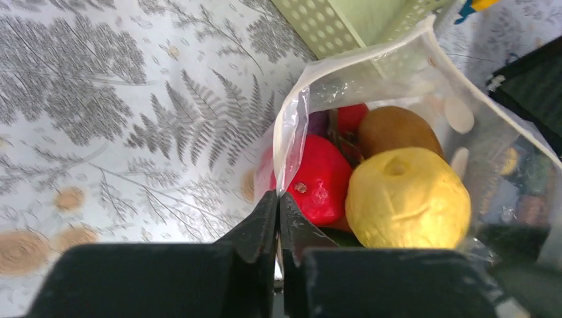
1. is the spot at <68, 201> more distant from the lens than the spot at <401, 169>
yes
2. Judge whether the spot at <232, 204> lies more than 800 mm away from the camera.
no
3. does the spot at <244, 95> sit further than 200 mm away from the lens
yes
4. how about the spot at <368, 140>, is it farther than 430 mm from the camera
no
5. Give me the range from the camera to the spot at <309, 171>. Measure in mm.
around 197 mm
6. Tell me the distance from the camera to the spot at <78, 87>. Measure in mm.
around 240 mm
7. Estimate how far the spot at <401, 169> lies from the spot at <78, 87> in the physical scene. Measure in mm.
around 265 mm
